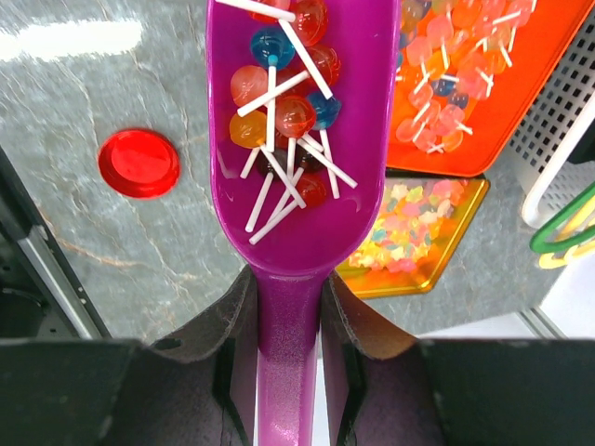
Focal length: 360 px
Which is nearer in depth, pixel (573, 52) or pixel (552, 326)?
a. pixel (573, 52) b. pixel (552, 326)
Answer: a
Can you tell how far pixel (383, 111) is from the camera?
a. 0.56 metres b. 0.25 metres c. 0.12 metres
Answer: c
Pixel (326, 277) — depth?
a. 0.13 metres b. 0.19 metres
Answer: a
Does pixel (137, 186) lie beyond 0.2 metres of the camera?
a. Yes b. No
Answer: a
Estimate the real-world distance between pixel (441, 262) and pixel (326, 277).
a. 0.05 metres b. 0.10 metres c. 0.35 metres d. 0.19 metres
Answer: c
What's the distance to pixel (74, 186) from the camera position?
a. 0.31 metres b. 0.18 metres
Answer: a
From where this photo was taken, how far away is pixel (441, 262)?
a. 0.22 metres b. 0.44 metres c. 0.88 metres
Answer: b
